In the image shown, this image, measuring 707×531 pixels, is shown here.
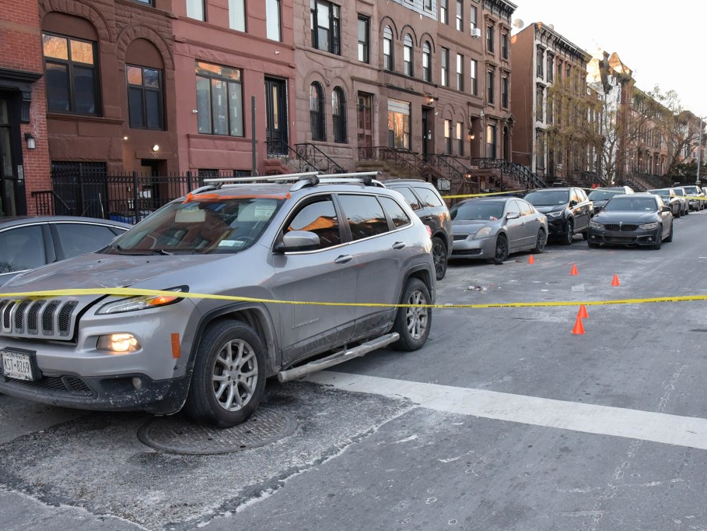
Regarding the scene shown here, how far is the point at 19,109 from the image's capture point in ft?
48.1

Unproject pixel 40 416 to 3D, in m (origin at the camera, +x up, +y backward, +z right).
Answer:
(-1.24, -5.33, -2.56)

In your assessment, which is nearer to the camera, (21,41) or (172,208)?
(172,208)

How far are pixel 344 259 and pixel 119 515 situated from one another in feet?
10.2

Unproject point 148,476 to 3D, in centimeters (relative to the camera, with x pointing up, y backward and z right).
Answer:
(-134, -415, -130)

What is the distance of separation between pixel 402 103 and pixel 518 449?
2856 centimetres

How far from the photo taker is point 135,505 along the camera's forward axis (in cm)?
378

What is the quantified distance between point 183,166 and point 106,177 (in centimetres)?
436

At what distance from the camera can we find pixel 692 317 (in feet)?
29.3

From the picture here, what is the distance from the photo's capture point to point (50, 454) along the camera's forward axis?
179 inches

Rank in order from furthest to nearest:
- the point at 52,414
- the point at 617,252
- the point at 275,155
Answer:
the point at 275,155, the point at 617,252, the point at 52,414

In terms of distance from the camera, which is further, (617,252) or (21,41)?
(617,252)

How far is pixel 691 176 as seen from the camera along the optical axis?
75.5 m

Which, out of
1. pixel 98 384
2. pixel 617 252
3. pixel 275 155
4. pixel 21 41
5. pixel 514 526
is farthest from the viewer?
pixel 275 155

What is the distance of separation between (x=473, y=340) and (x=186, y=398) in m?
4.14

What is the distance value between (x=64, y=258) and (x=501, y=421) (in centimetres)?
448

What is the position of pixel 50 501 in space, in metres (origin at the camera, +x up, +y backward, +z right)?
(-1.40, -3.86, -1.80)

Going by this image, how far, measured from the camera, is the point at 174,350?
4.46m

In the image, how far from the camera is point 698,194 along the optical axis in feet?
153

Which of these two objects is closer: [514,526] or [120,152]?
[514,526]

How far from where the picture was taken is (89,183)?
15.6m

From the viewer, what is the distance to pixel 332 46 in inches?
1053

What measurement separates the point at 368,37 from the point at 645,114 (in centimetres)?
2873
